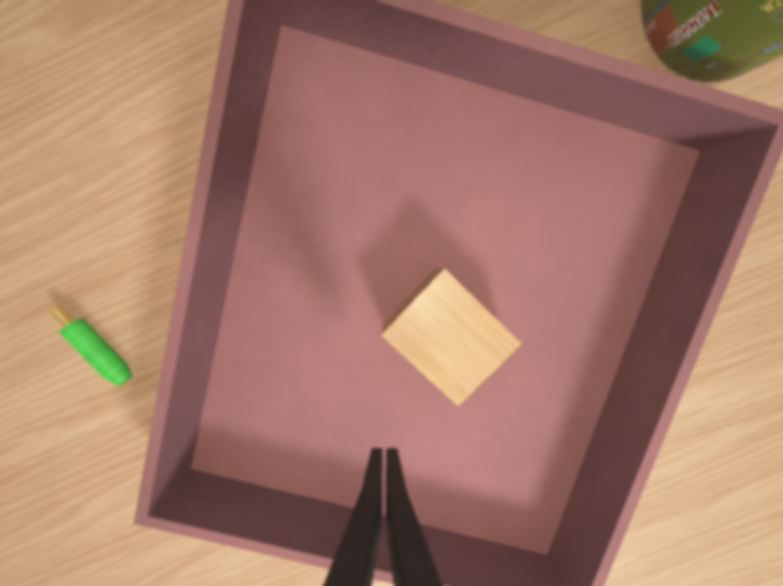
the block fingertip range = 55 millimetres
Wrist-cam up/down from the gripper axis toward the plug = up
forward gap from the jaw tips along the tool axis to the tray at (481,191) = 56 millimetres
pixel (500,44) relative offset (hand frame) = right: 41 millimetres / up: 146 millimetres / forward: 22 millimetres
fingertip plane to the plug = 50 millimetres
wrist image vertical delta from the gripper's centerline to pixel (251,525) = down: 44 millimetres
required lateral move for the tray = right
gripper approach offset of pixel (251,525) = 28 millimetres
